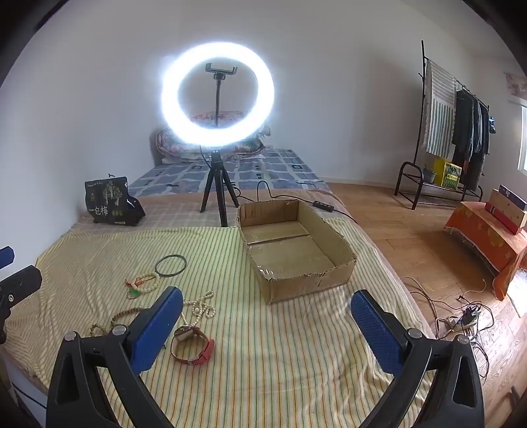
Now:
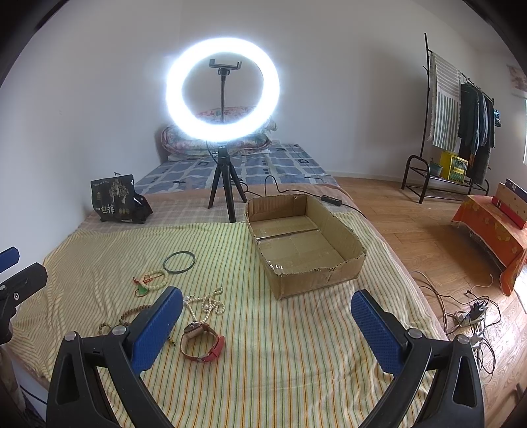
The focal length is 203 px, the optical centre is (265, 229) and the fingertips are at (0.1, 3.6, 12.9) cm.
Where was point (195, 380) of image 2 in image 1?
[185, 382]
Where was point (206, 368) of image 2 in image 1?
[196, 371]
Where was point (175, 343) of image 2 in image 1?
[166, 346]
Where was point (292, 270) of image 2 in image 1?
[283, 275]
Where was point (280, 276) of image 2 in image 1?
[270, 281]
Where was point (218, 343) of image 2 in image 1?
[208, 346]
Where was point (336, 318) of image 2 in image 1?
[325, 323]
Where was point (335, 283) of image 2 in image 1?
[325, 289]
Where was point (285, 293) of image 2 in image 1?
[274, 297]
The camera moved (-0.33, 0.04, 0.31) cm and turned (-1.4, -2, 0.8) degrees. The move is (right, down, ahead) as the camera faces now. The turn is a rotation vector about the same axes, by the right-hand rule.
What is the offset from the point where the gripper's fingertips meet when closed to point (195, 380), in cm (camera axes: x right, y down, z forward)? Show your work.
Match in image 1: (185, 382)
Lens distortion: too large to triangulate
Depth by eye ≈ 19.9 cm
Right of the camera ≈ -9.1 cm
Down from the camera ≈ 19.7 cm
Offset = (right, down, depth) - fingertips = (-9.1, 19.7, 19.9) - (0.1, 3.6, 12.9) = (-9.2, 16.1, 7.0) cm
Is that point where the fingertips would close? no
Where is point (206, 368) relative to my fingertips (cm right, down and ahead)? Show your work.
Match in image 1: (196, 371)
Lens distortion: too large to triangulate
Depth by eye ≈ 21.5 cm
Right of the camera ≈ -7.8 cm
Down from the camera ≈ 18.6 cm
Offset = (right, down, depth) - fingertips = (-7.8, 18.6, 21.5) - (0.1, 3.6, 12.9) = (-7.9, 15.0, 8.6) cm
Is that point where the fingertips would close? no
